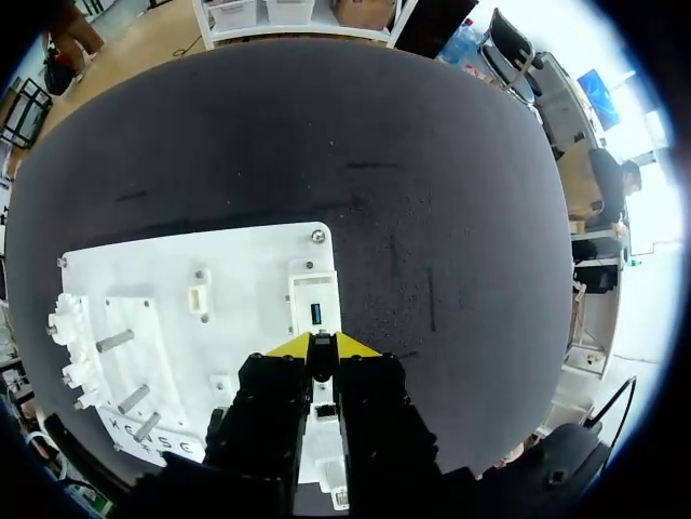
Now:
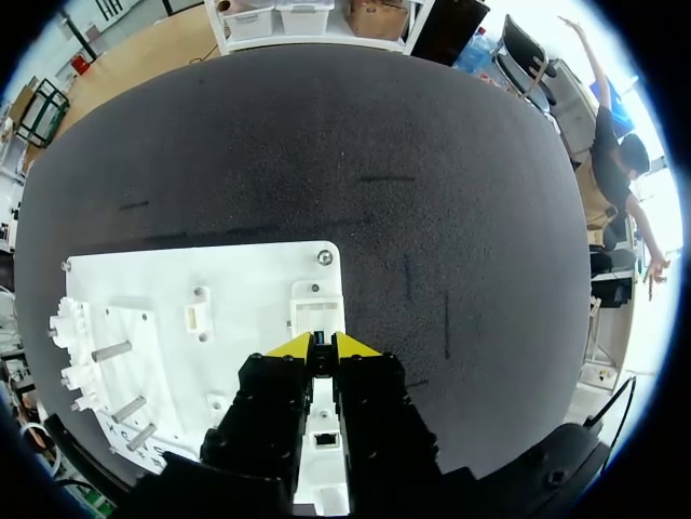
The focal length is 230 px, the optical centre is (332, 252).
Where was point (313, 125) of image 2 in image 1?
[304, 116]
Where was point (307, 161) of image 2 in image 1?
[298, 149]
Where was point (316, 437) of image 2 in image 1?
[317, 409]
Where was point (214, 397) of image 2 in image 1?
[217, 377]
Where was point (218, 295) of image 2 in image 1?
[218, 276]
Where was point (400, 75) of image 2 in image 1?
[386, 68]
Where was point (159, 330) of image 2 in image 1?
[160, 315]
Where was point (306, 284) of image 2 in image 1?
[301, 262]
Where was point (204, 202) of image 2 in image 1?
[202, 190]
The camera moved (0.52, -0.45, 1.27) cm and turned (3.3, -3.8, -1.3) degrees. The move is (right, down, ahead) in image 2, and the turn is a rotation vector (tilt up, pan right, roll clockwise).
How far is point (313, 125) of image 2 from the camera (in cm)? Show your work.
In image 1: (304, 116)
Lens distortion: too large to triangulate
Depth by eye ≈ 16.2 cm
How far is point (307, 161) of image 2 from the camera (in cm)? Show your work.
In image 1: (298, 149)
Lens distortion: too large to triangulate
Depth by eye ≈ 15.8 cm
